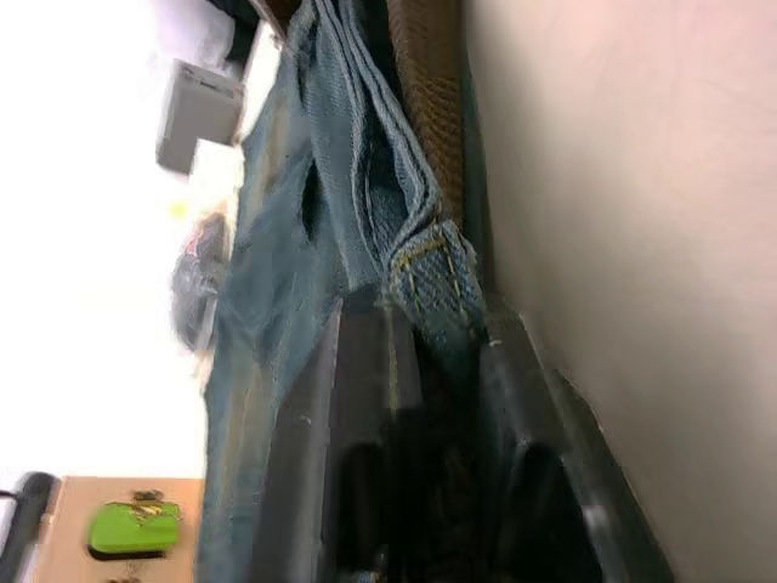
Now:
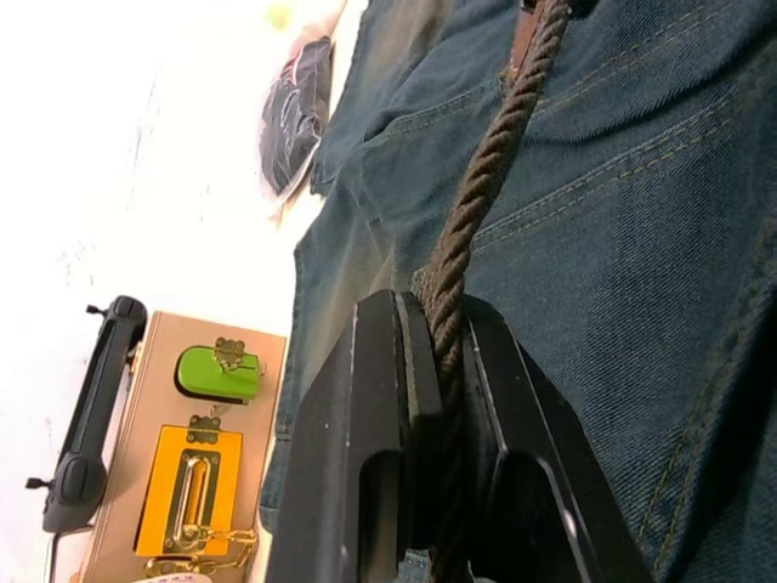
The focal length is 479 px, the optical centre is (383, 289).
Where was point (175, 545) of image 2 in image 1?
out of view
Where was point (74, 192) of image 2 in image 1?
out of view
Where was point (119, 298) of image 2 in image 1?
[28, 475]
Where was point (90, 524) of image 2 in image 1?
out of view
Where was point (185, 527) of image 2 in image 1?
out of view
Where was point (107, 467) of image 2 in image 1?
out of view
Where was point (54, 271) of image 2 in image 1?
out of view
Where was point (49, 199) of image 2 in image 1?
out of view
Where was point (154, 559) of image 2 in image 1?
out of view
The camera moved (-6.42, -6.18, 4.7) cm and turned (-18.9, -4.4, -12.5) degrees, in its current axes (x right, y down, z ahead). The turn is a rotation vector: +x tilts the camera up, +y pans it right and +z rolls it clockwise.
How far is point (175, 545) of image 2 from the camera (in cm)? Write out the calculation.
Match in image 1: out of view, so can't triangulate
Depth ≈ 38.4 cm
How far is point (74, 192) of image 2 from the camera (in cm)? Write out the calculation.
Match in image 1: out of view, so can't triangulate
Depth ≈ 53.9 cm
